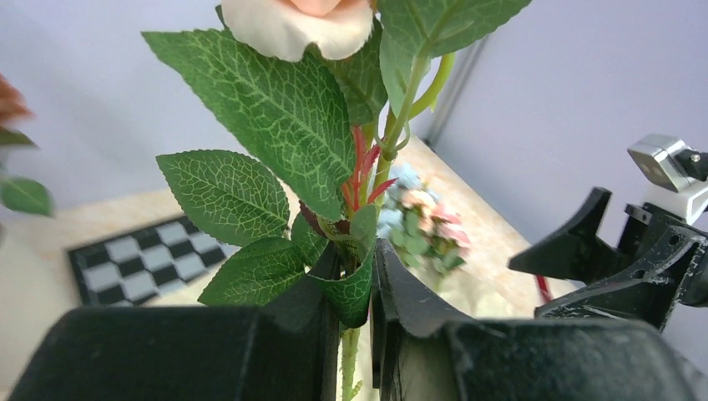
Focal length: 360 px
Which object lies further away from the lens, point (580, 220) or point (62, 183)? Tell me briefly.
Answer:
Point (62, 183), by depth.
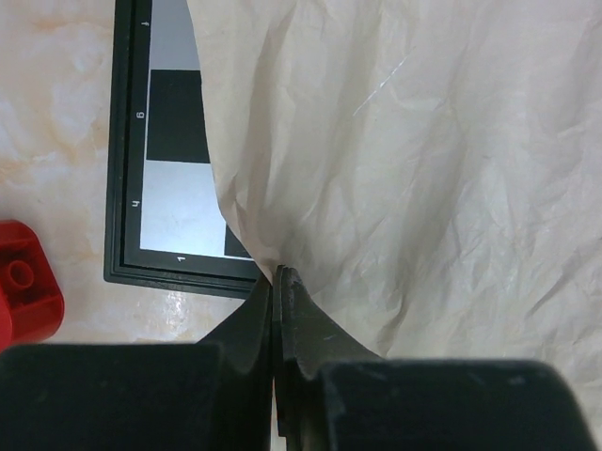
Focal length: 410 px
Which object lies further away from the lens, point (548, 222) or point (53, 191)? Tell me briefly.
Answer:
Point (53, 191), by depth.
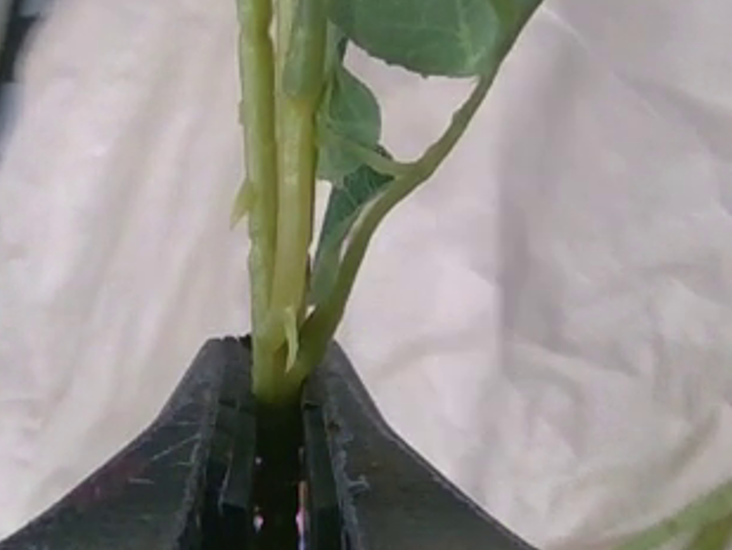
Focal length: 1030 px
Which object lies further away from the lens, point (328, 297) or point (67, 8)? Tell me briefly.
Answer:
Point (67, 8), by depth.
